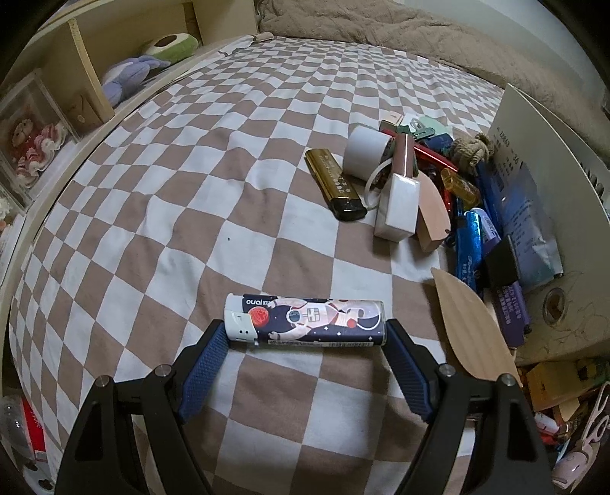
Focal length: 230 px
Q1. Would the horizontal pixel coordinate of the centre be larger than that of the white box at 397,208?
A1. no

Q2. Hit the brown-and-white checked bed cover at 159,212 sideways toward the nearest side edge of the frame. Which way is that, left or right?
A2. left

